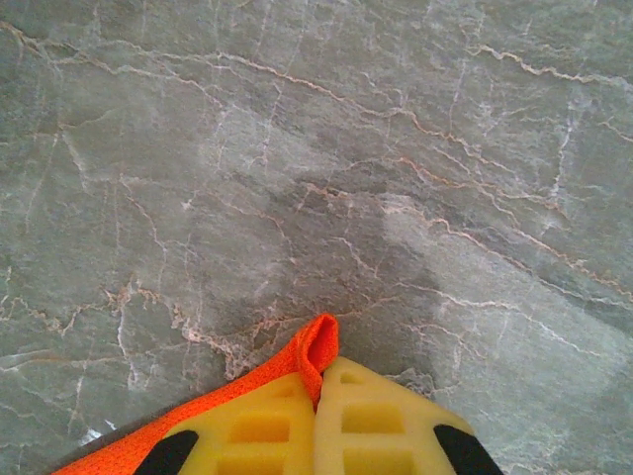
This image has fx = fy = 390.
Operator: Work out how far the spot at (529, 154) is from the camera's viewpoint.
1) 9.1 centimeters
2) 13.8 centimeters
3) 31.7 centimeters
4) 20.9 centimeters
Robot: 1
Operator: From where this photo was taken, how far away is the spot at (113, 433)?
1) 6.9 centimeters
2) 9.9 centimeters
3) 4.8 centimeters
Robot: 2
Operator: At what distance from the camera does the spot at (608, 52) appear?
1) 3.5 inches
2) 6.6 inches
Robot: 1
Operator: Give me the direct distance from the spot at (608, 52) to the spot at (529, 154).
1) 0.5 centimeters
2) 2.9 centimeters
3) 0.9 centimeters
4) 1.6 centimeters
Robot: 2
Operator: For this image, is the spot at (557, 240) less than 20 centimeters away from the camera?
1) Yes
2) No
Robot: 1
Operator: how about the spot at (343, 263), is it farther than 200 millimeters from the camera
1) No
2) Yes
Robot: 1
